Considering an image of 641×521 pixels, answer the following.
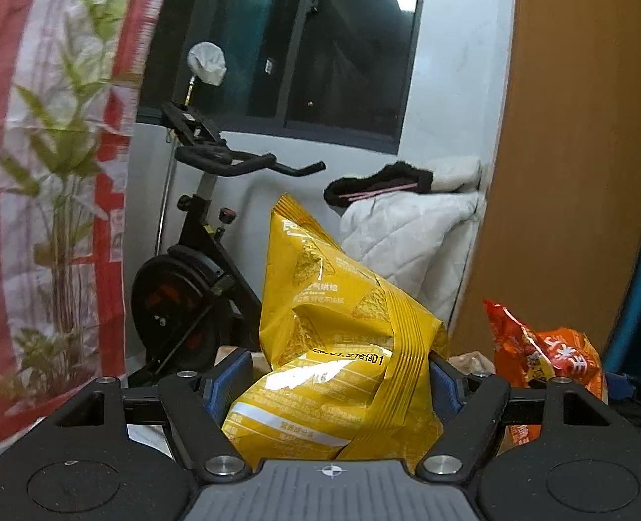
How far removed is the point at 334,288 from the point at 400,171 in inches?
33.85

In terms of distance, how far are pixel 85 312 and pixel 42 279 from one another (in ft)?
0.592

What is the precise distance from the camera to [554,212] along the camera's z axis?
533 millimetres

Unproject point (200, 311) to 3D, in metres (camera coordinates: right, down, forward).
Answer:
(-0.404, 0.169, 1.190)

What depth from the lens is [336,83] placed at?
1432 millimetres

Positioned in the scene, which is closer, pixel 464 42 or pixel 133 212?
pixel 464 42

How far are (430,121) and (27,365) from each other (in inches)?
55.95

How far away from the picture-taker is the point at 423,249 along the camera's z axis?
0.755 metres

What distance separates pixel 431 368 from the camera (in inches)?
4.72

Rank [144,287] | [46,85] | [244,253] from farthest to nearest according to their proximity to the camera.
[244,253] > [144,287] > [46,85]

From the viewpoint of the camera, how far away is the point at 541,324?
1.872 ft

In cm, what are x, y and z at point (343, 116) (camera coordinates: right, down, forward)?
(8.8, -59.2, 143.8)

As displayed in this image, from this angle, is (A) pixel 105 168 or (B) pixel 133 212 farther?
(B) pixel 133 212

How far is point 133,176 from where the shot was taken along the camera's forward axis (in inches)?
53.33

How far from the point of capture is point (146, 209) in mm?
1459

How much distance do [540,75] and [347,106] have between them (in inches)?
39.96

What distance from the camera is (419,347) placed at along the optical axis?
124 mm

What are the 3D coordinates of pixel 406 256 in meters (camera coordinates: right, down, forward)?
(0.181, -0.010, 0.760)

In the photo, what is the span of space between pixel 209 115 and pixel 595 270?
1.649 m

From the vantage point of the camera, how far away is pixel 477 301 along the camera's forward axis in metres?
0.602

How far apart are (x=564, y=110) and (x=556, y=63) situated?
0.088 metres

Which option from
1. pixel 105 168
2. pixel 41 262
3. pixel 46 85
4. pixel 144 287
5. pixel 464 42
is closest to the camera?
pixel 46 85

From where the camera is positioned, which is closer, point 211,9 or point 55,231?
point 55,231
